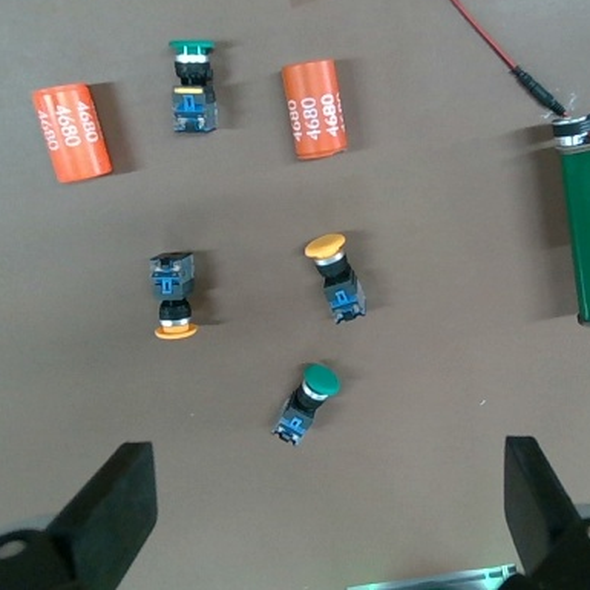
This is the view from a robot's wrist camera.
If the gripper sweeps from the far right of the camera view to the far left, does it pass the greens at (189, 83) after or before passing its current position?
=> After
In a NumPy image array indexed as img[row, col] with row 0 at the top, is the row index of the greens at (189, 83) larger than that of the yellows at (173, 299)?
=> No
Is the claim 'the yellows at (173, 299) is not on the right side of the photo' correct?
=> Yes
